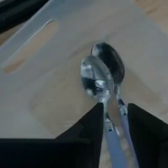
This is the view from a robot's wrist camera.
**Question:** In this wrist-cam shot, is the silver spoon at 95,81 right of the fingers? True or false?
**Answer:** false

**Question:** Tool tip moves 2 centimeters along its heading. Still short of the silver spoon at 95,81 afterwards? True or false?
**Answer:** true

